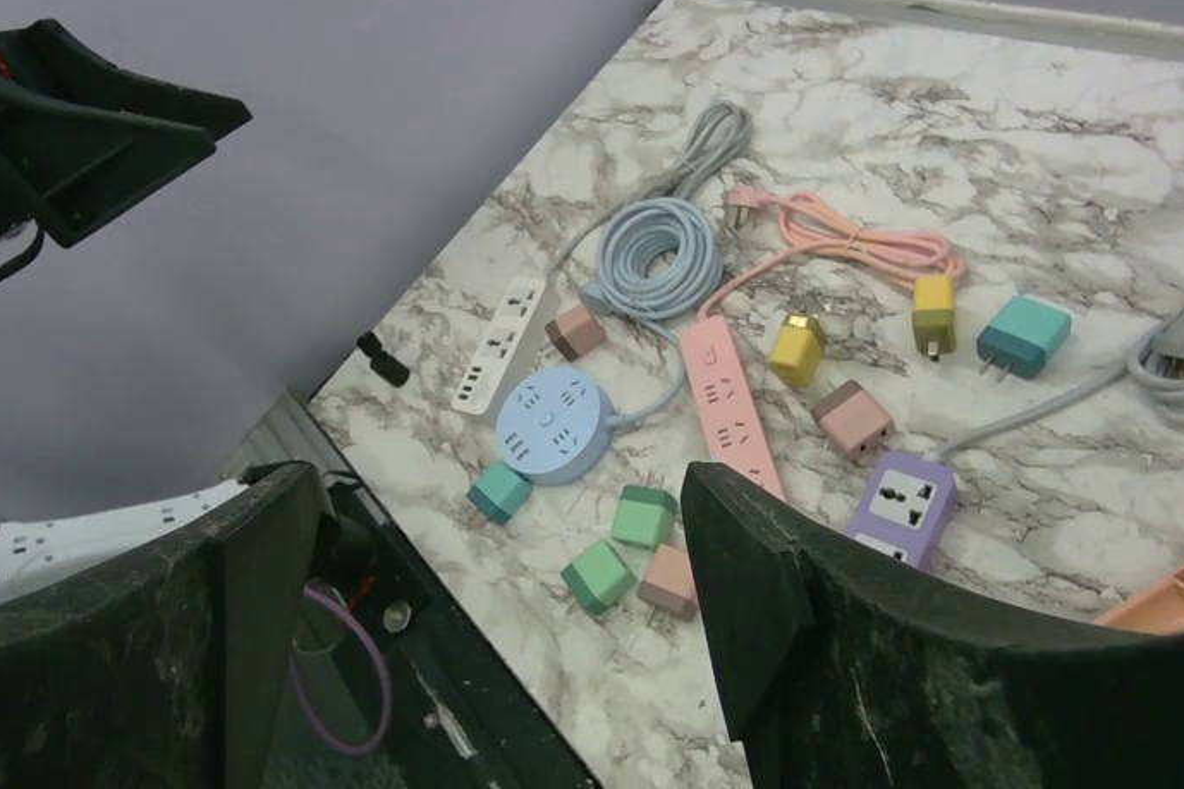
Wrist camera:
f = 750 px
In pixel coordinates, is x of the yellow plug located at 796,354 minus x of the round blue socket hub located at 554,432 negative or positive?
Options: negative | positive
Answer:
positive
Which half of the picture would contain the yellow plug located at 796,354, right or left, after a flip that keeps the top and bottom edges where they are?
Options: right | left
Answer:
left
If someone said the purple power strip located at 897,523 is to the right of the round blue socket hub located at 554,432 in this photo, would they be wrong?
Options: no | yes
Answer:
no
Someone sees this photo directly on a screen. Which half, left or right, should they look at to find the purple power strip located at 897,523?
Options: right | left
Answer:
right
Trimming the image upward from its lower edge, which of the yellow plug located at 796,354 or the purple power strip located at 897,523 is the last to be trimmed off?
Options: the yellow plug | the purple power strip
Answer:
the yellow plug
